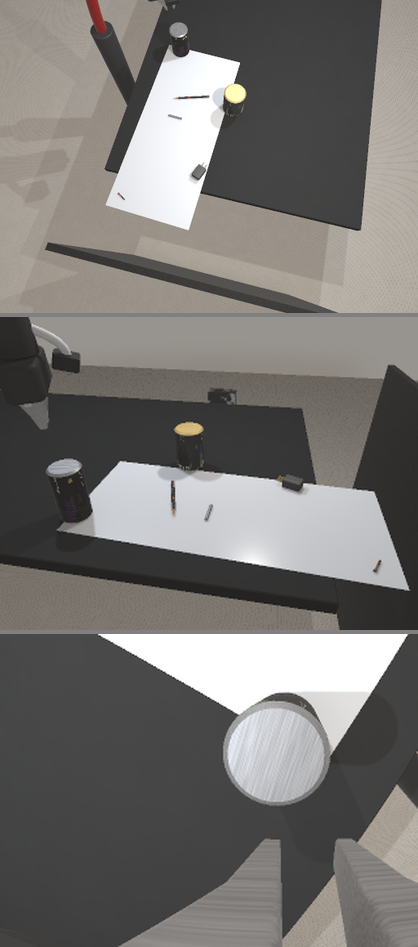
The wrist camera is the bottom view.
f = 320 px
Question: Find the depth of the point at [31, 715]. Report lengths in inches. Roughly is fine. Say it as you would aloud.
Answer: Fifteen inches

Question: Distance of the can at [277, 750] from the lens? Report lengths in inches. Roughly is fine. Say it as you would aloud.
Answer: Seven inches

Question: Calculate the distance from the can at [277, 750] to the point at [113, 839]. Report lengths in inches. Roughly is fine. Say it as you would aloud.
Answer: Eleven inches

Question: Which sits further from the lens, the point at [334, 919] or the point at [113, 839]?
Answer: The point at [334, 919]

Question: In three-dimensional space, how far apart are the point at [202, 819] and the point at [125, 699]? Report lengths in inches. Roughly is fine. Say it as you would aloud.
Answer: Six inches

Question: In this image, is the point at [42, 790] over 8.8 inches away from the camera? Reply YES or NO.
Answer: YES

Question: What depth would a depth sensor at the camera report for the point at [202, 819]? Report lengths in inches. Roughly is fine. Say it as you would aloud.
Answer: Fourteen inches

